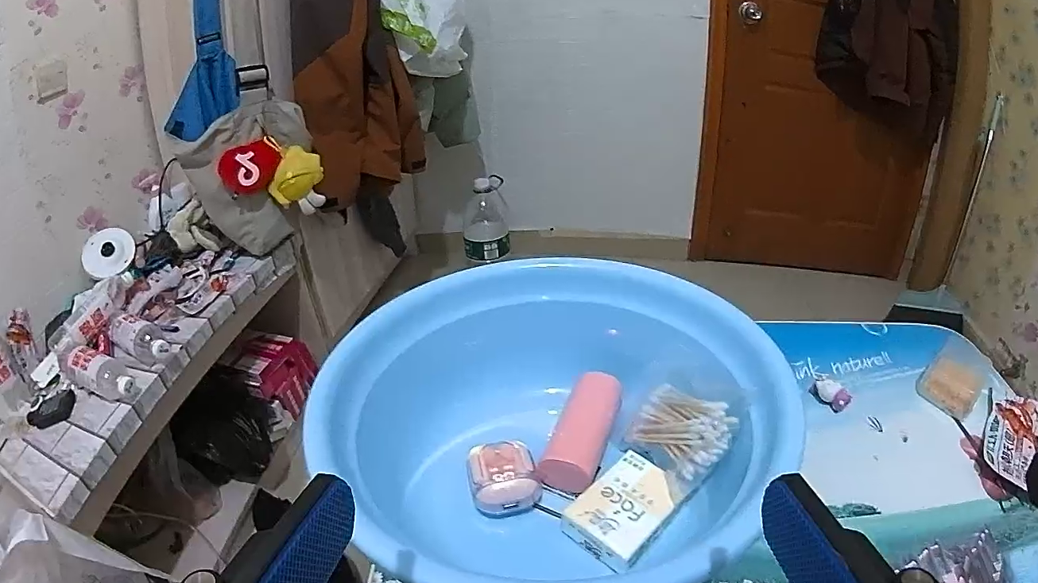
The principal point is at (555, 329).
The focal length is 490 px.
Write the position of the pink cylindrical tube relative to the camera as x, y, z, in centimeters, using the axes x right, y down, z forward.
=> (1.0, 7.1, 29.3)
